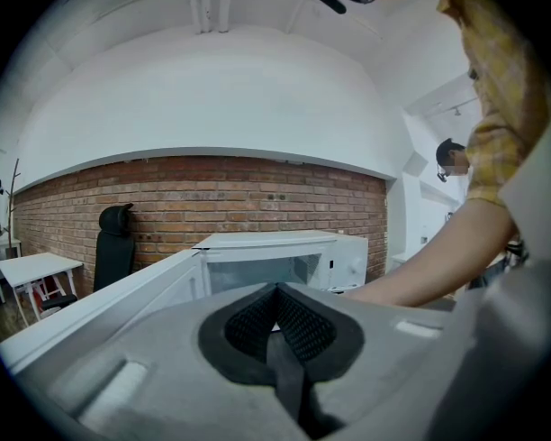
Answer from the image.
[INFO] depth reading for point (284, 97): 69.3 cm
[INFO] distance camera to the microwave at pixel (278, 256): 30.8 cm
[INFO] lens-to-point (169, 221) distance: 66.2 cm
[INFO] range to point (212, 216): 72.5 cm
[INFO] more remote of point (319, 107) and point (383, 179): point (383, 179)
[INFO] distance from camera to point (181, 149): 57.3 cm
